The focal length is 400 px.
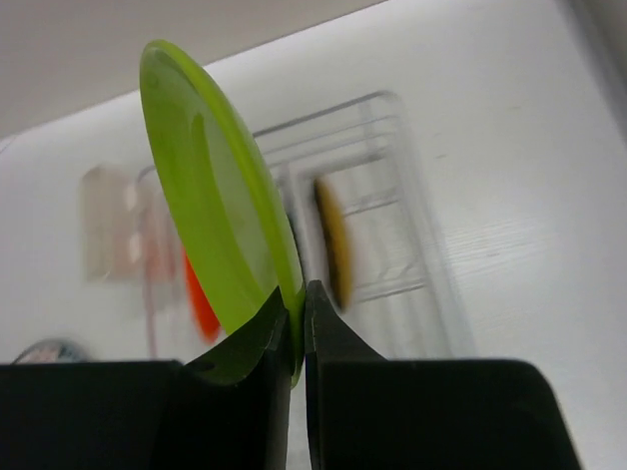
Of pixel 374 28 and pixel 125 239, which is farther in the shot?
pixel 374 28

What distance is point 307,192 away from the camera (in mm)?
509

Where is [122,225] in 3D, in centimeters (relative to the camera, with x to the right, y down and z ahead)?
(-20.4, -1.1, 42.0)

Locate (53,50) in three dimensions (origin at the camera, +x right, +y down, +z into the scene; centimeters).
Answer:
(-34.4, -24.4, 51.9)

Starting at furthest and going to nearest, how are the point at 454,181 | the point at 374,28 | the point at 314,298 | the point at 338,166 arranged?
the point at 374,28, the point at 338,166, the point at 454,181, the point at 314,298

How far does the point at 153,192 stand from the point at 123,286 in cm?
15.6

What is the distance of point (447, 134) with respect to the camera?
48.8 cm

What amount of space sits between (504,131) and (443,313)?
23.3cm

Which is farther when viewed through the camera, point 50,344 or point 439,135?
point 50,344

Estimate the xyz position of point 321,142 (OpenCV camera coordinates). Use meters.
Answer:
(0.011, -0.122, 0.521)

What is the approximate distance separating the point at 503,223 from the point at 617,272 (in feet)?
0.406

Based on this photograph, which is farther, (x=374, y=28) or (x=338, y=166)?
(x=374, y=28)

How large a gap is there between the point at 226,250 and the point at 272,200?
10.4 centimetres

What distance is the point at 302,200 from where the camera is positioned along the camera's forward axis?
0.508m

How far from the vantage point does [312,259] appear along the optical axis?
0.487 m

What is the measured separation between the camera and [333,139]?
0.518 meters

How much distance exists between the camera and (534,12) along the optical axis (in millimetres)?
503

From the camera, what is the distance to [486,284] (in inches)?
17.23

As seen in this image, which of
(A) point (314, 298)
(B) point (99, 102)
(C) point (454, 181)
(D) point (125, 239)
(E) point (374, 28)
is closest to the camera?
(A) point (314, 298)

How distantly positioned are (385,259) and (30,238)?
1.754ft

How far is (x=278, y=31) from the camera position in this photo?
1.860ft

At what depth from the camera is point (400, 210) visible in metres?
0.477

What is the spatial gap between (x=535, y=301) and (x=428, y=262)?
0.392ft
